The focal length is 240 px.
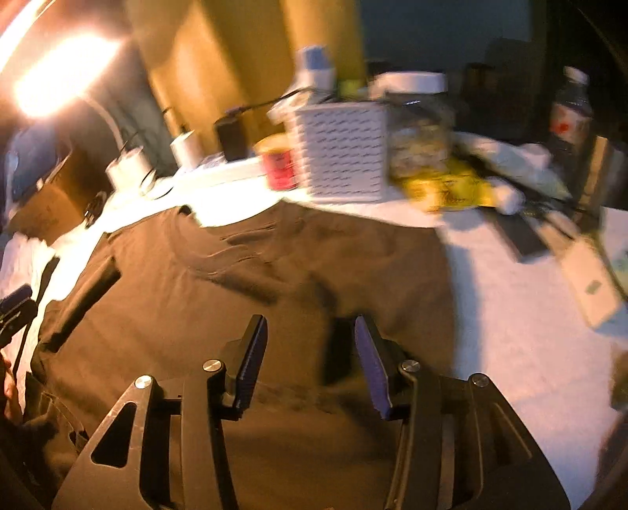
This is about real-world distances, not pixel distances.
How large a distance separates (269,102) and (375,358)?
1.078 feet

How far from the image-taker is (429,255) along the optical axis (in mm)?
179

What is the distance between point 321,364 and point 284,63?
36.8cm

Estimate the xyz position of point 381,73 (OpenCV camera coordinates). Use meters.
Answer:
(0.072, -0.188, 0.189)

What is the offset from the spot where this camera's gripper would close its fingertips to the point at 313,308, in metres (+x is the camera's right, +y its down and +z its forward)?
(0.000, 0.000, 0.038)

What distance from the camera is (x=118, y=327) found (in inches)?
7.15

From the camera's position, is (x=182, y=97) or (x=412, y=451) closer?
(x=412, y=451)

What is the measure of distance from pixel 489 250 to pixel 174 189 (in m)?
0.453

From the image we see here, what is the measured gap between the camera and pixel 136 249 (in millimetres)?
258

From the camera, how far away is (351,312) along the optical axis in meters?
0.164

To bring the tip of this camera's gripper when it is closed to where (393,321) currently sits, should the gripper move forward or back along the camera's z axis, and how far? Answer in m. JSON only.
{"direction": "forward", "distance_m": 0.024}

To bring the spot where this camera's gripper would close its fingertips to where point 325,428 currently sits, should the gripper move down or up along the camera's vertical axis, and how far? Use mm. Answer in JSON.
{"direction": "down", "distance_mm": 70}

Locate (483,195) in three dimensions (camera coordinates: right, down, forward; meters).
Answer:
(0.187, -0.066, 0.208)

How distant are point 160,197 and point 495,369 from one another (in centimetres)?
48.5

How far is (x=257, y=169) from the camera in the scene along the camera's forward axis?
1.080ft

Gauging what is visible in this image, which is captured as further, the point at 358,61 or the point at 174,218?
the point at 174,218

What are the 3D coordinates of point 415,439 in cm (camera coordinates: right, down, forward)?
(2.6, 4.6, 4.4)

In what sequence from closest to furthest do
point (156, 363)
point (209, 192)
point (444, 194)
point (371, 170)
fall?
point (156, 363) → point (444, 194) → point (371, 170) → point (209, 192)

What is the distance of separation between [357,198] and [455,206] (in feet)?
0.360

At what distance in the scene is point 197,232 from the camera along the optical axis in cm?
23.6

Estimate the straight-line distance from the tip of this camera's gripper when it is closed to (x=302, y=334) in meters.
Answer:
0.038

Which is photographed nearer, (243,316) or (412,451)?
(412,451)

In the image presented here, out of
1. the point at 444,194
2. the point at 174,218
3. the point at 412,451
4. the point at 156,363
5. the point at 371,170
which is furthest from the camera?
the point at 174,218

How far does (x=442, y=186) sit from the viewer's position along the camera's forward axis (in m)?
0.209

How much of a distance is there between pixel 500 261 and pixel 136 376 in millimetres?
351

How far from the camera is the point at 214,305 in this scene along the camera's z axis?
0.193m

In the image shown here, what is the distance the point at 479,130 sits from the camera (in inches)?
7.49
